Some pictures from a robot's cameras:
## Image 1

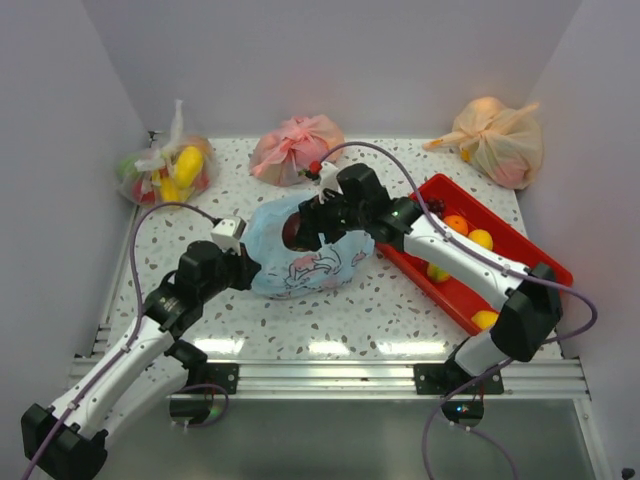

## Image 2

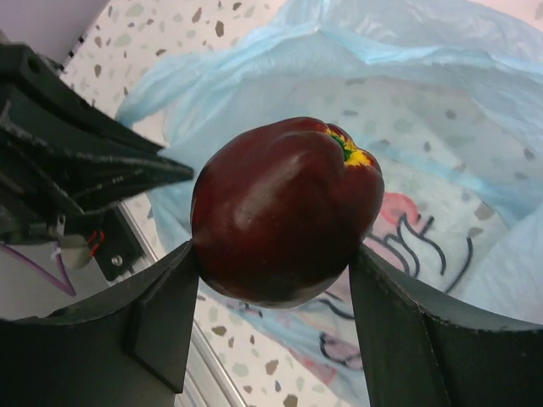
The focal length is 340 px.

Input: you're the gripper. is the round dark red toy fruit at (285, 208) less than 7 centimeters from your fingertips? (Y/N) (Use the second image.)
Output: Y
